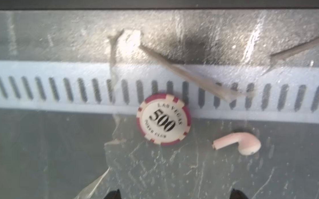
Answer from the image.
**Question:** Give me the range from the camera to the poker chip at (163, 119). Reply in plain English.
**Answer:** 142 mm, roughly.

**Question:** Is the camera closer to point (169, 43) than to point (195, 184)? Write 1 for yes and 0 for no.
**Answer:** 1

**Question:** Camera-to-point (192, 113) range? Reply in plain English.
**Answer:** That's 141 mm.

